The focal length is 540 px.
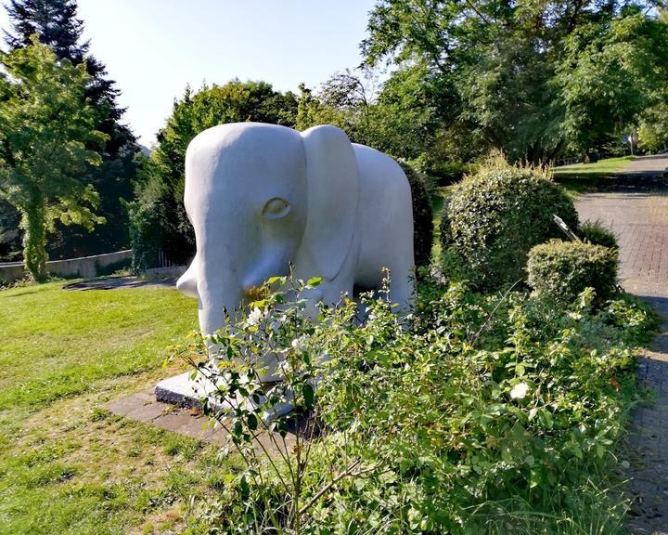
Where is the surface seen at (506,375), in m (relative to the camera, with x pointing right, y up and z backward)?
(1.06, -0.67, -3.32)

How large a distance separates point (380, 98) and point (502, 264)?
15.8 meters

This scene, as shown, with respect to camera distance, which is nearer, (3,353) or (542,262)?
(542,262)

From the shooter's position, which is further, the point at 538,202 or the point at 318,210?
the point at 538,202

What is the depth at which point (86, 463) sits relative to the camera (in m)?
4.01

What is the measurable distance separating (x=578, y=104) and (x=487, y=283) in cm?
1664

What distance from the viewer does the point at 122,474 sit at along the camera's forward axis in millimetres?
3814

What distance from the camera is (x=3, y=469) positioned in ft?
13.1

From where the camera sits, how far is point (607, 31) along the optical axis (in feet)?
70.0

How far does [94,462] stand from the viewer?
403 centimetres

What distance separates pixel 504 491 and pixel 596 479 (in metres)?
0.74

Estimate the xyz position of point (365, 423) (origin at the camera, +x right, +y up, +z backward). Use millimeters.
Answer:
(137, -684, -2371)

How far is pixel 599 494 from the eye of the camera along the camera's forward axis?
108 inches

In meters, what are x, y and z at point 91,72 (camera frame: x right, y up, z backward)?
(-13.13, 10.52, -29.14)

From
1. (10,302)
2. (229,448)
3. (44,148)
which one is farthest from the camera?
(44,148)

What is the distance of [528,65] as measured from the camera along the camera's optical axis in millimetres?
22797

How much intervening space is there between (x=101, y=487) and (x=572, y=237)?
5957 mm

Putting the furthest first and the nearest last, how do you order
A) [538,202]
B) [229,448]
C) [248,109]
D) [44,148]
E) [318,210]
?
[248,109], [44,148], [538,202], [318,210], [229,448]

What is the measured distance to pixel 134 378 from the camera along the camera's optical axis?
5.97 meters

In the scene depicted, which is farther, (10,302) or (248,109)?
(248,109)

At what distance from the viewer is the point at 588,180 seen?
3053 centimetres

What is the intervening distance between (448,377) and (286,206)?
224cm

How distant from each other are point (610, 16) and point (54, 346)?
24907 millimetres
